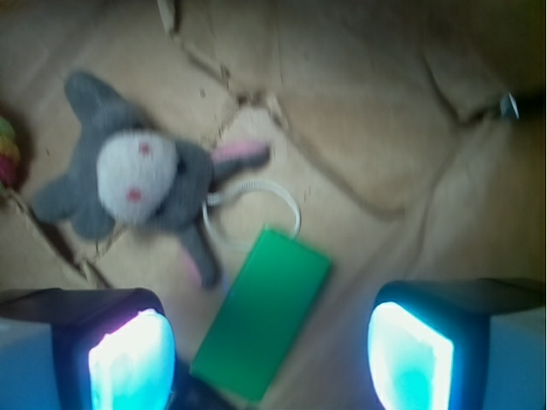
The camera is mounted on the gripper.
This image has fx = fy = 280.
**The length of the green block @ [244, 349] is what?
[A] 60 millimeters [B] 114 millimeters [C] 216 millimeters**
A

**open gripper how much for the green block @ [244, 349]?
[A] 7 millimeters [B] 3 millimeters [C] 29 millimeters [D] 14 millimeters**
C

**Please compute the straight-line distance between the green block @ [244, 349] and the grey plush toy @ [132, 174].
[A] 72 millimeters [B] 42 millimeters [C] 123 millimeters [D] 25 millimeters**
A

